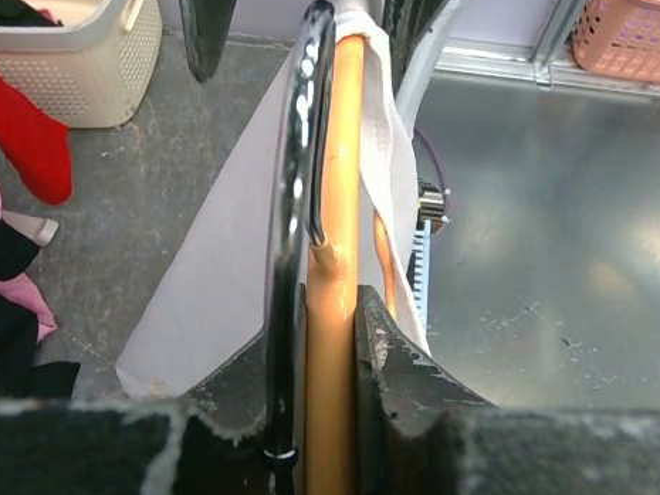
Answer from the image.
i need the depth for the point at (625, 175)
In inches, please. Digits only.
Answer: 30.5
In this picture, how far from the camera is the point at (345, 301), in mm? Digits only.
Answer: 120
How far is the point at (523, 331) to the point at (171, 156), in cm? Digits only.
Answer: 51.5
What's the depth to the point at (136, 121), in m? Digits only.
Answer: 0.785
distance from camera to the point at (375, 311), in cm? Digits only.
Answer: 11.5
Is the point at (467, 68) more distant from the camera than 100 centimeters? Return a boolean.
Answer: false
